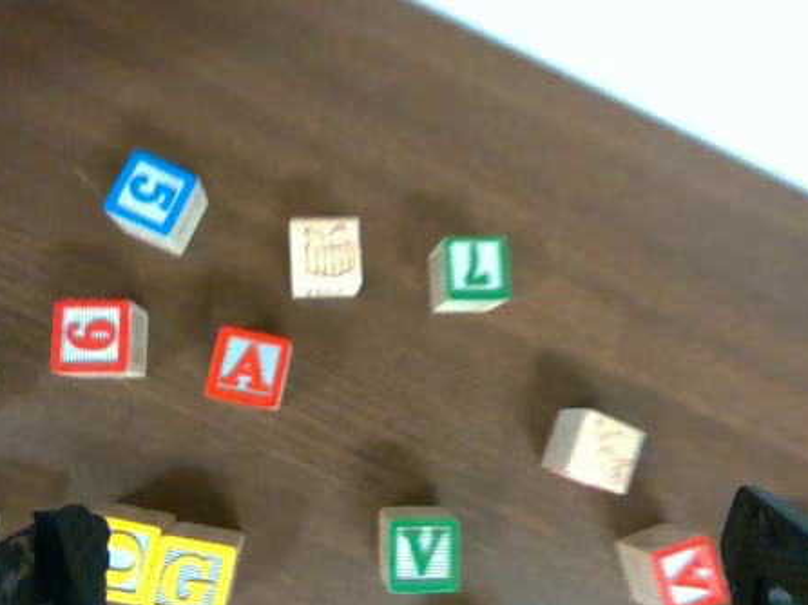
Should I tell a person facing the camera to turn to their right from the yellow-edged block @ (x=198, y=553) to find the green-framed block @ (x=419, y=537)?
no
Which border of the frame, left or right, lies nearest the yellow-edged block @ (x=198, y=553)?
left
